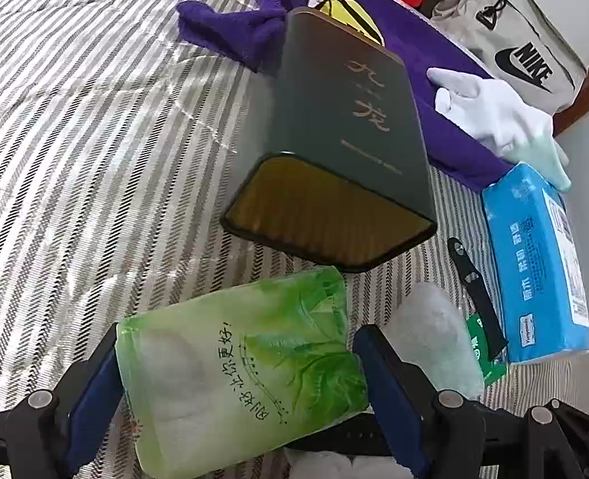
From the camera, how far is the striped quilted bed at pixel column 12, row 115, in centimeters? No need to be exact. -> About 12 centimeters
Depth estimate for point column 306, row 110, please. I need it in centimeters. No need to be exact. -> About 12 centimeters
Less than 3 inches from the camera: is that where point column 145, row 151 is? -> No
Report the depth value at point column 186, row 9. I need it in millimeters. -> About 175 millimeters
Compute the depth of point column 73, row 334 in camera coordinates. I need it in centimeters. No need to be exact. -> About 11 centimeters
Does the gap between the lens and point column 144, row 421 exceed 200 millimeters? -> No
